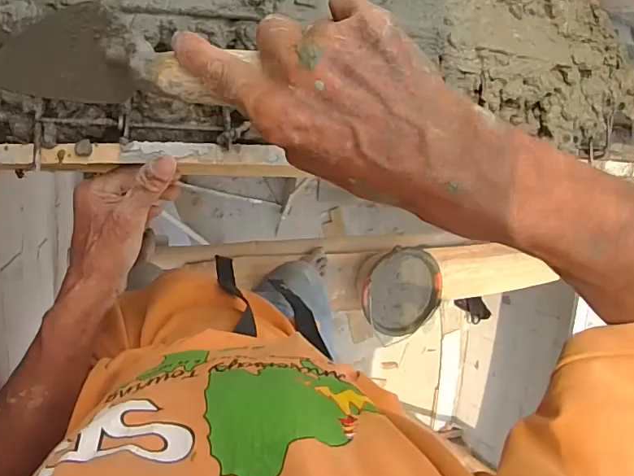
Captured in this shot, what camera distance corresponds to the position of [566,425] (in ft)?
0.754

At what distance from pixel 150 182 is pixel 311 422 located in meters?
0.214

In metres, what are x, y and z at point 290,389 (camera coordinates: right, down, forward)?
(-0.012, 0.089, 0.287)

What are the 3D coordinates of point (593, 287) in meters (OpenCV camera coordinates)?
(0.145, 0.029, 0.228)

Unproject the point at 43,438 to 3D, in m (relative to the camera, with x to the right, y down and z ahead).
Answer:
(-0.201, 0.166, 0.326)

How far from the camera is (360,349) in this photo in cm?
402.1

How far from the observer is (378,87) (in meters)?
0.205

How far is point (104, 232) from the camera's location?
0.346 metres

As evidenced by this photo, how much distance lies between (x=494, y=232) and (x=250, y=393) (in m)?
0.162

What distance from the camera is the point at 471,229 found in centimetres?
21.7

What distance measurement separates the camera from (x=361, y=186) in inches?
8.82

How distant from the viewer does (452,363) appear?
4.474 m

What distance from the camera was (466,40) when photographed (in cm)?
43.8

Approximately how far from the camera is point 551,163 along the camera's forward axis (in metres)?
0.211
